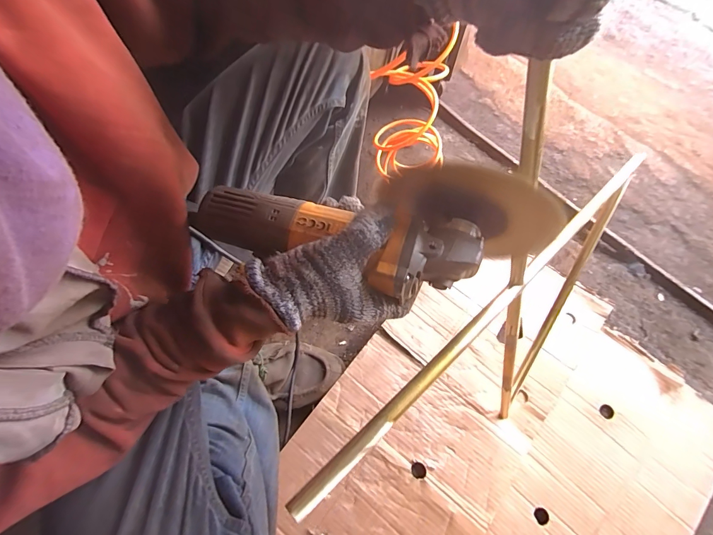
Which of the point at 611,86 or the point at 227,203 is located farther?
the point at 611,86

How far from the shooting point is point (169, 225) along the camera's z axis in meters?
0.33

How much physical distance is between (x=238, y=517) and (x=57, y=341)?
0.20m

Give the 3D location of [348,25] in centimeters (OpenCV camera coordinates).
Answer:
(-0.6, -19.0, 28.1)

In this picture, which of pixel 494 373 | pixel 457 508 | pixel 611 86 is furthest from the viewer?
pixel 611 86

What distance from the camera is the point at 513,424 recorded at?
632 millimetres

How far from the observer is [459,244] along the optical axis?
0.29 m

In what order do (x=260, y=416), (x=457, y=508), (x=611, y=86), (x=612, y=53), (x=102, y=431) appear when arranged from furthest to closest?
(x=612, y=53), (x=611, y=86), (x=457, y=508), (x=260, y=416), (x=102, y=431)

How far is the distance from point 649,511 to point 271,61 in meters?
0.88

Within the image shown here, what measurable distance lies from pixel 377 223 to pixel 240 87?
0.969ft

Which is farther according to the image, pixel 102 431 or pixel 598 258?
pixel 598 258

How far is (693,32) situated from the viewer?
1.34 metres

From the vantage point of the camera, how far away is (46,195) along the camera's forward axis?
0.12 meters

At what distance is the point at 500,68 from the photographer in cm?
100.5

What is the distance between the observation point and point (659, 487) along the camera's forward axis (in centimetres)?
59.2

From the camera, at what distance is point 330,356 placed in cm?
66.9

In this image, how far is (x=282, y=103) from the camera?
17.07 inches

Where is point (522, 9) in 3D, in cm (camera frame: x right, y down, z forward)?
(9.7, -15.1, 20.8)

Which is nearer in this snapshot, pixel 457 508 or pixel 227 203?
pixel 227 203

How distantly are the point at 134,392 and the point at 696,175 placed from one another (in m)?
1.27

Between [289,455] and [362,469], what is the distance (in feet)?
0.41

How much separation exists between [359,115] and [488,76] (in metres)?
0.67

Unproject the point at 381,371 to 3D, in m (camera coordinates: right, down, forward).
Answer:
(0.045, 0.189, 0.651)
